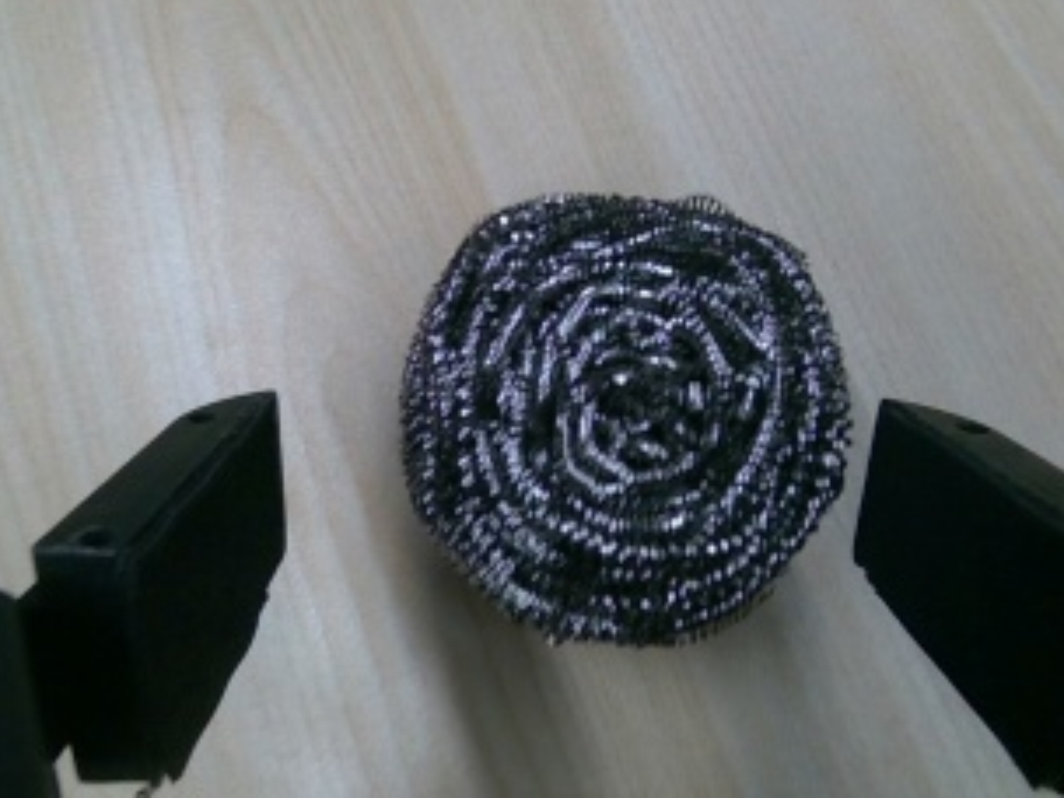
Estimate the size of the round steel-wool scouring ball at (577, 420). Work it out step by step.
Physical span ≈ 5.4 cm
Opposite edges: (404, 420), (848, 420)
Span in the image = 848 − 404 = 444 px
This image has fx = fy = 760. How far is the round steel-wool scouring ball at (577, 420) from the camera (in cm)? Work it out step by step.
Depth = focal length × physical span / span in the image = 760 × 5.4 / 444 = 9.2 cm
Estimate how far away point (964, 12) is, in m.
0.133
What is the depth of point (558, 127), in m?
0.136
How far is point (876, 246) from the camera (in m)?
0.129
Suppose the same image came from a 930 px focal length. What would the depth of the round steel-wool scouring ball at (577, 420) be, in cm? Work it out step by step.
Depth = focal length × physical span / span in the image = 930 × 5.4 / 444 = 11.3 cm
